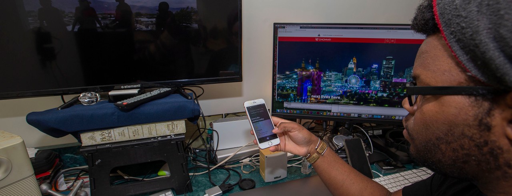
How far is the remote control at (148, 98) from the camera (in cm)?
71.5
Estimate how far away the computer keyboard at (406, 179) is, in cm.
83.3
